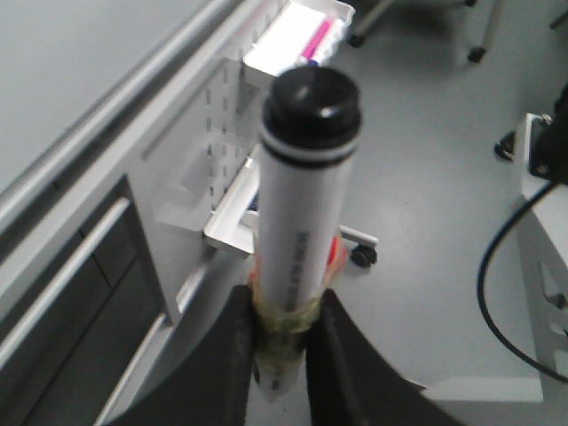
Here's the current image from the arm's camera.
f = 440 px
closer to viewer the spot at pixel (135, 138) vs the spot at pixel (11, 341)	The spot at pixel (11, 341).
depth at the spot at pixel (171, 239)	50 centimeters.
deeper object, the spot at pixel (288, 229) vs the spot at pixel (429, 67)	The spot at pixel (429, 67).
